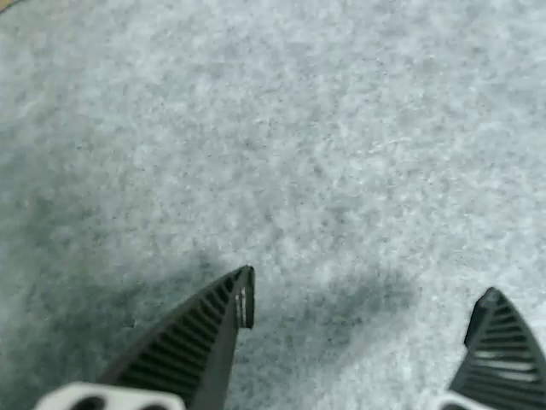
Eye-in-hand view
The distance from the camera to the point at (199, 33) comes out to 17 cm.
In terms of distance to the camera, between the point at (189, 311) and the point at (220, 268) the larger belongs to the point at (220, 268).
Of the point at (492, 294) and the point at (295, 172), the camera is closer to the point at (492, 294).
Measured from the camera, the point at (370, 165) is 15 cm away.
Along the camera's viewing axis, the point at (222, 47) is 17 cm out.
As the crow flies, the point at (222, 47) to the point at (295, 172) is 7 cm.
